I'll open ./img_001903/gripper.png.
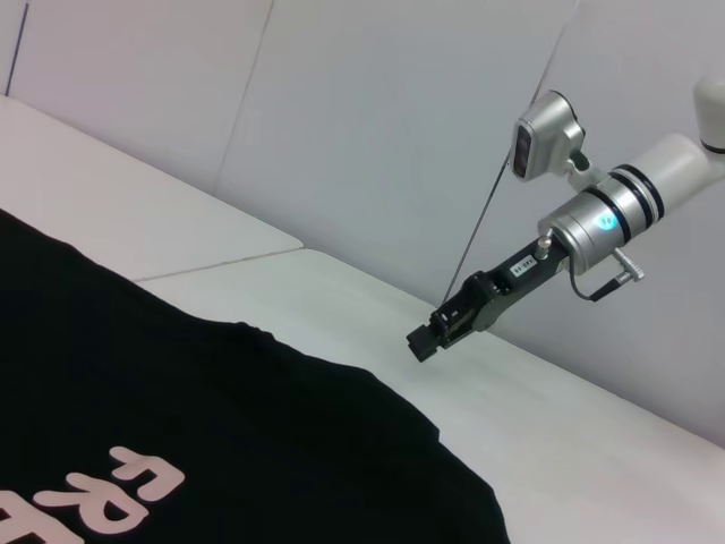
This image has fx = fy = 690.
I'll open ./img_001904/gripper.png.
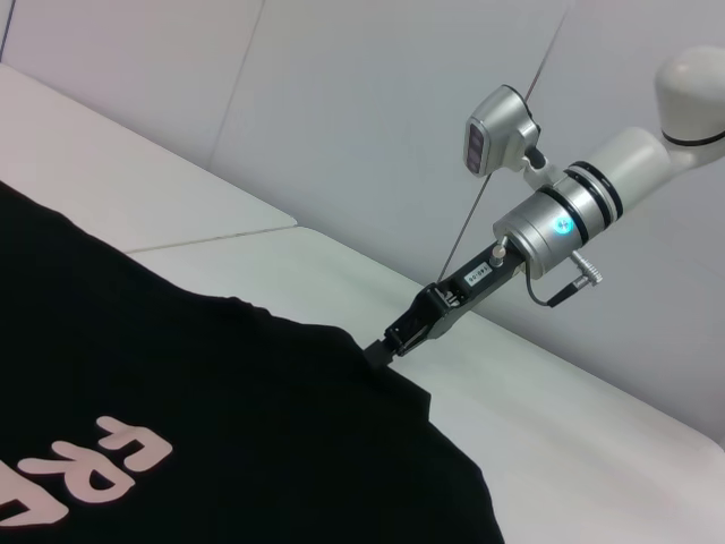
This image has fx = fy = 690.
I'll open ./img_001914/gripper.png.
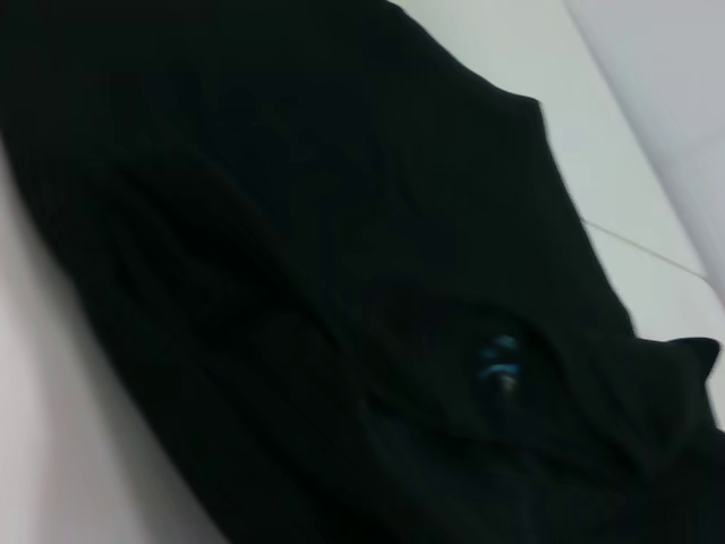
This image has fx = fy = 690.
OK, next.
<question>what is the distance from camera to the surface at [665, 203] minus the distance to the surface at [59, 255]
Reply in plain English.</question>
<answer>Behind the surface at [59, 255], at a greater camera distance, sits the surface at [665, 203], by 0.663 meters.</answer>
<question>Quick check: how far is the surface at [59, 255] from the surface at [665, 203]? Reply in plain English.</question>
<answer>distance from the surface at [59, 255] to the surface at [665, 203] is roughly 0.826 meters</answer>
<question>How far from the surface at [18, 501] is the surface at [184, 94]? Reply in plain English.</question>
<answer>Measured point to point, the surface at [184, 94] and the surface at [18, 501] are 0.184 meters apart.</answer>
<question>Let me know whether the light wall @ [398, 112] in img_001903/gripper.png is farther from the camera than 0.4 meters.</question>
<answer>yes</answer>
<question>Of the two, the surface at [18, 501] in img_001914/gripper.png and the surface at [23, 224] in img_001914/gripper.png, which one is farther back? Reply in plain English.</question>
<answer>Between the surface at [18, 501] in img_001914/gripper.png and the surface at [23, 224] in img_001914/gripper.png, the one lying at greater depth is the surface at [23, 224] in img_001914/gripper.png.</answer>
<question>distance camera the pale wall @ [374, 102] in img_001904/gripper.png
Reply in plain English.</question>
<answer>In camera coordinates, the pale wall @ [374, 102] in img_001904/gripper.png has a depth of 0.869 meters.</answer>
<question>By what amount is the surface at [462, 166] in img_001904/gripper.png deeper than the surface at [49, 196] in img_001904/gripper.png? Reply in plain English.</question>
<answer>The surface at [462, 166] in img_001904/gripper.png sits deeper in the scene than the surface at [49, 196] in img_001904/gripper.png, by 0.201 meters.</answer>
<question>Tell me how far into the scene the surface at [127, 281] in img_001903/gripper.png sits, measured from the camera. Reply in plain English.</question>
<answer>Relative to the camera, the surface at [127, 281] in img_001903/gripper.png sits at a depth of 0.585 meters.</answer>
